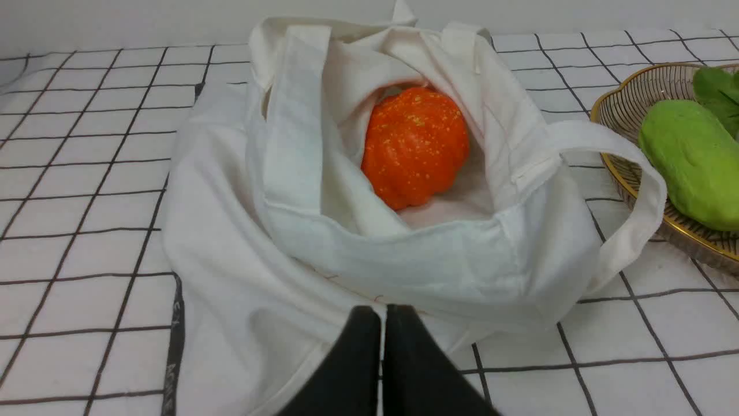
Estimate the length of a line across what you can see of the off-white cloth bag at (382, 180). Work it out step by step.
True span: about 21.4 cm
Opposite edges: (165, 248), (575, 121)
Apparent span = sqrt((575 - 165)^2 + (248 - 121)^2) = 429 px
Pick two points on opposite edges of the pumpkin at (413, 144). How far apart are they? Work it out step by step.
True span: about 7.2 cm
Opposite edges: (385, 97), (441, 191)
Apparent span = sqrt((441 - 385)^2 + (191 - 97)^2) = 109 px
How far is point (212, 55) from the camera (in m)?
0.51
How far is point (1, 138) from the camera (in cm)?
41.4
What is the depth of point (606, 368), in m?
0.26
